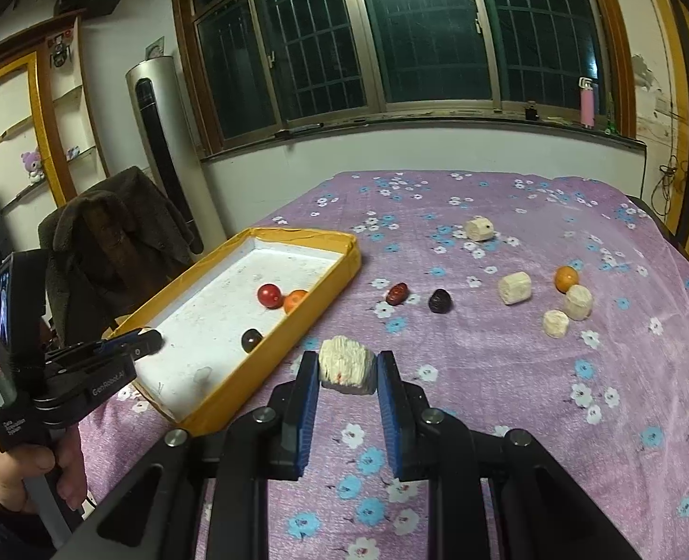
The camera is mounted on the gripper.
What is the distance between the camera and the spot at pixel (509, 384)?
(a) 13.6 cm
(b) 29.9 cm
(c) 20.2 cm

(c)

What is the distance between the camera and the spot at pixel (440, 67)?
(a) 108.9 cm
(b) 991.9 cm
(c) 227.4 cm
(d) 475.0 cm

(a)

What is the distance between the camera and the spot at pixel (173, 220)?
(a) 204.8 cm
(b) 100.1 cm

(b)

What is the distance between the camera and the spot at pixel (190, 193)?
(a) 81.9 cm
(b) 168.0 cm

(b)

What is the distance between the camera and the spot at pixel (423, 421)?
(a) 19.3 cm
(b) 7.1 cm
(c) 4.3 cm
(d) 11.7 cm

(b)

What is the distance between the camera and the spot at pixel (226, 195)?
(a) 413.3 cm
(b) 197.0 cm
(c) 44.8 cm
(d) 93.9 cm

(b)

